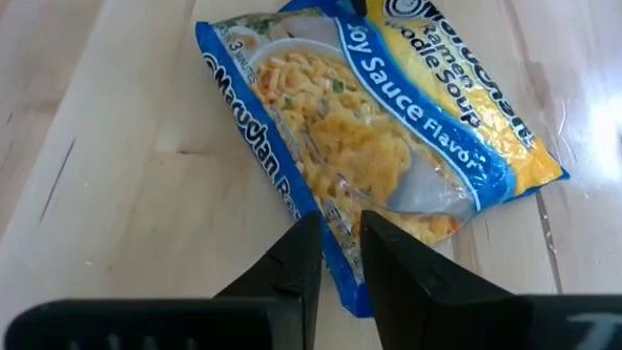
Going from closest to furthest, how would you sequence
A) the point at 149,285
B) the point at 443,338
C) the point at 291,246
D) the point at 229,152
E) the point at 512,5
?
the point at 443,338
the point at 291,246
the point at 149,285
the point at 229,152
the point at 512,5

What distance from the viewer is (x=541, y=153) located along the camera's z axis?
5.48 inches

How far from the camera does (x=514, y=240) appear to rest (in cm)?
14.8

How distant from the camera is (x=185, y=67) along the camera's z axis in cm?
16.8

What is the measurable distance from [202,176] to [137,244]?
36 mm

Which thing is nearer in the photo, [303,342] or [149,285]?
[303,342]

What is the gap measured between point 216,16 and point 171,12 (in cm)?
2.4

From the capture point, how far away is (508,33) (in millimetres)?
200

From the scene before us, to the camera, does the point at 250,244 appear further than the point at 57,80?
No

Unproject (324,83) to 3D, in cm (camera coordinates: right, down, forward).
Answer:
(0.5, -3.5, 13.2)

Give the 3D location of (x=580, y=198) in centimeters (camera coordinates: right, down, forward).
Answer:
(12.8, 1.1, 16.0)

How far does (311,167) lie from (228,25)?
7.5cm

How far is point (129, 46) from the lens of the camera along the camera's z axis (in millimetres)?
170

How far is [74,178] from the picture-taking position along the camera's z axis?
141mm

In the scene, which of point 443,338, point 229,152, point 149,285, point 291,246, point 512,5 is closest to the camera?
point 443,338

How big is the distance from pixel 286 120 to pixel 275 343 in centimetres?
9.8

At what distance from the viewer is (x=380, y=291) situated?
8.4 cm

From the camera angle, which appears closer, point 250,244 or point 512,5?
point 250,244

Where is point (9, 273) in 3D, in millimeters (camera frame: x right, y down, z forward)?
(-109, 36, 125)

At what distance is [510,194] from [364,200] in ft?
0.199

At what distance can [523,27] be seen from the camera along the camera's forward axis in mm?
203

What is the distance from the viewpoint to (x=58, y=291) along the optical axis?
0.408 ft

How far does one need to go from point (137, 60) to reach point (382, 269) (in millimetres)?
155
